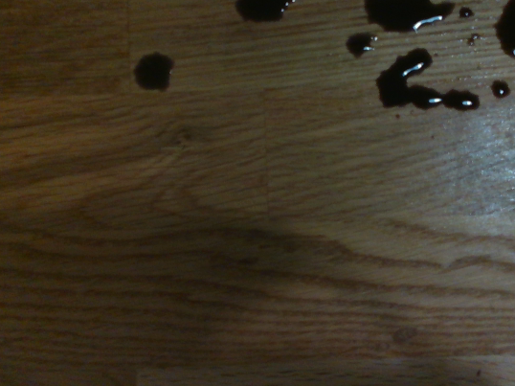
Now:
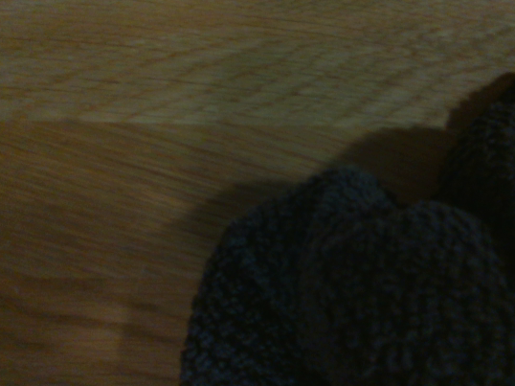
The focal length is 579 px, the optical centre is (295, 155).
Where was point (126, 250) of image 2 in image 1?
out of view
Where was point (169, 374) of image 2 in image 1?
out of view
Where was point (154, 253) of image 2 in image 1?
out of view
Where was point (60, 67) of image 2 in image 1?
out of view
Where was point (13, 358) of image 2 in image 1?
out of view
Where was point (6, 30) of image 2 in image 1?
out of view
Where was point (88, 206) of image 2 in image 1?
out of view
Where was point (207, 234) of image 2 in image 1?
out of view
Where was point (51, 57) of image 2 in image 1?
out of view
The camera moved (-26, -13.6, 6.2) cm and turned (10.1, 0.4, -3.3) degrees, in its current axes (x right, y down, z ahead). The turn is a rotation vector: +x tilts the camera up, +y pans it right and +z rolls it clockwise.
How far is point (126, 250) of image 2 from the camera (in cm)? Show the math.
In image 1: out of view, so can't triangulate
Estimated depth ≈ 19.1 cm
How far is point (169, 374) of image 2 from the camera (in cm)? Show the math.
In image 1: out of view, so can't triangulate
Estimated depth ≈ 18.2 cm
